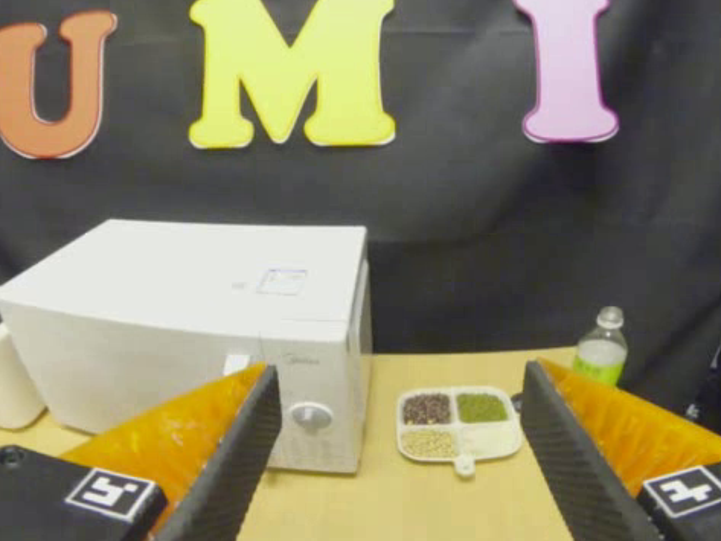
### Between the point at (3, 217) and the point at (148, 471), which is at greater depth?
point at (3, 217)

### Need depth of the point at (586, 432) from the camera. Measure in millimeters. Just the number.
103

### what is distance of the point at (380, 483) to the camera
Measure in millimeters. Just the number.
535

### Is the point at (598, 299) less than 380 millimetres from the camera?
no

### Which is closer: the point at (383, 310), the point at (331, 86)?
point at (331, 86)

### Find the real distance, not the image one, between the point at (331, 86) and the point at (380, 483). Measure in millimeters. Just the number.
675

